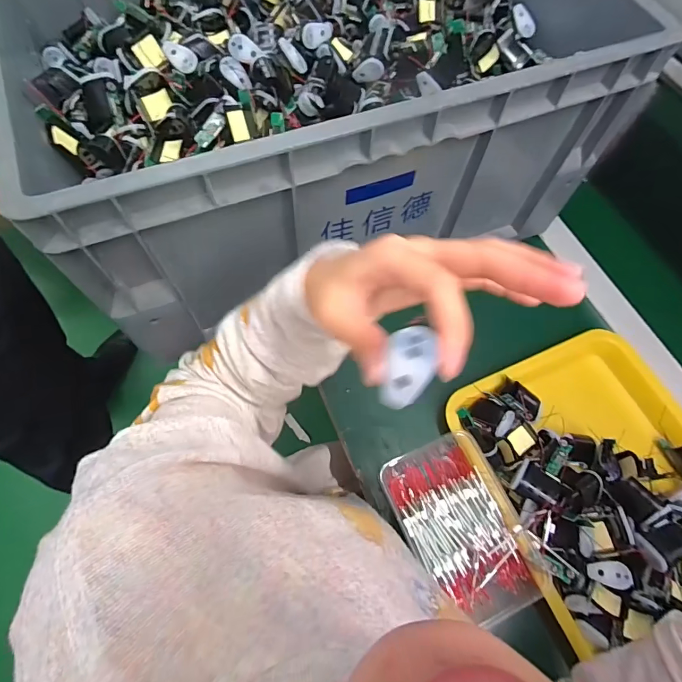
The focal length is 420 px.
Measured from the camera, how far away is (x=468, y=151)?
420mm

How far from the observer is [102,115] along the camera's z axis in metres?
0.420

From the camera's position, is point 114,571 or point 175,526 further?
point 175,526

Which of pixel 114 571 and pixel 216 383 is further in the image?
pixel 216 383

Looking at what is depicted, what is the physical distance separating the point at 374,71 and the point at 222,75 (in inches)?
6.24

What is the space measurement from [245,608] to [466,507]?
1.000 ft

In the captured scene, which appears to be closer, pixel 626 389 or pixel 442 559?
pixel 442 559

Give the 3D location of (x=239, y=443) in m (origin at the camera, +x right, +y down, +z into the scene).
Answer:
(-0.070, 0.071, 0.287)

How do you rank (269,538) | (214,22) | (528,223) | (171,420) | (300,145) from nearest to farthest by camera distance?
(269,538) → (171,420) → (300,145) → (214,22) → (528,223)

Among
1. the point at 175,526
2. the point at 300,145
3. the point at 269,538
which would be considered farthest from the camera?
the point at 300,145

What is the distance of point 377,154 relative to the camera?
35.1 centimetres

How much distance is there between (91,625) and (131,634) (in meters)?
0.015

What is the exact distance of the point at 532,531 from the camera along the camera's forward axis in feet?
1.386

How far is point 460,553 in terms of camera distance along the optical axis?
406 millimetres

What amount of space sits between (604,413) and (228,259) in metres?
0.500

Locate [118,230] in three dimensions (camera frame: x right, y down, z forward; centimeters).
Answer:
(-17.1, -8.5, 31.9)

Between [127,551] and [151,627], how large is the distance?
0.032m

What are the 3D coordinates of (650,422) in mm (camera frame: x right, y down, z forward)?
(373, 98, 501)

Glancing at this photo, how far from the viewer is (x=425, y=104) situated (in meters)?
0.332

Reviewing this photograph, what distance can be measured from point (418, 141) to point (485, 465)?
328 millimetres

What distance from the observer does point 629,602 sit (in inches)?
15.54

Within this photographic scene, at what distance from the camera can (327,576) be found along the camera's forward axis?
23.2cm

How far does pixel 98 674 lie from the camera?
0.154 meters
